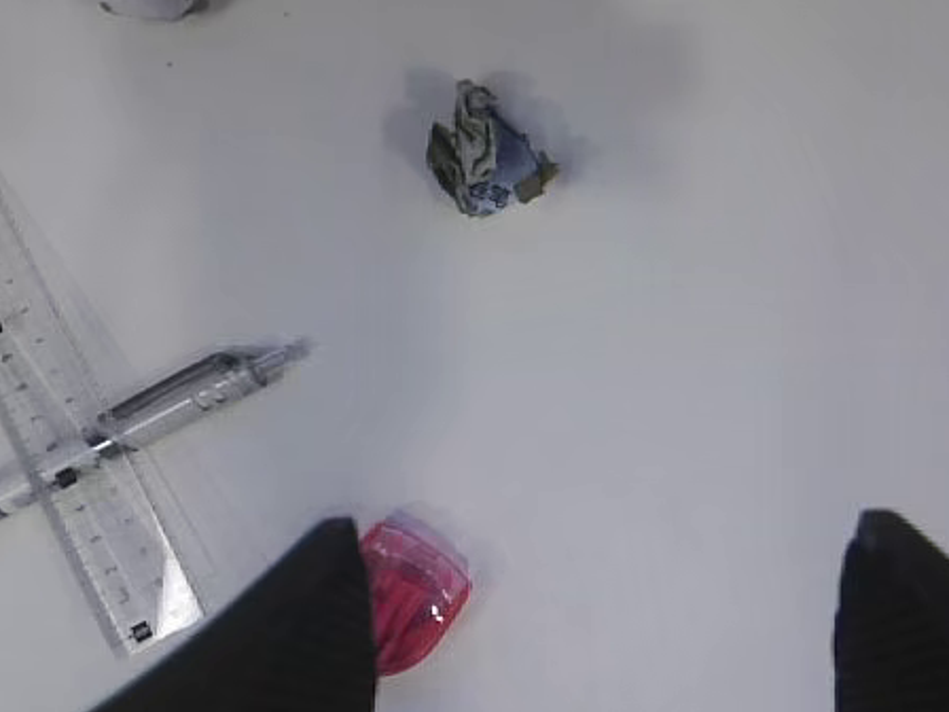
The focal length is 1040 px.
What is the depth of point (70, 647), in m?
0.318
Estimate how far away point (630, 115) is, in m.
0.327
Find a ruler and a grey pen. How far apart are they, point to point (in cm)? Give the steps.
Ruler: at (9, 325), depth ≈ 31.3 cm
Grey pen: at (231, 376), depth ≈ 31.3 cm
Difference across the image ≈ 6.8 cm
Depth difference = 31.3 − 31.3 = 0.0 cm
Straight-line distance = √(difference across the image² + depth difference²) = √(6.8² + 0.0²) = 6.8 cm
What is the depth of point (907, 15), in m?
0.332
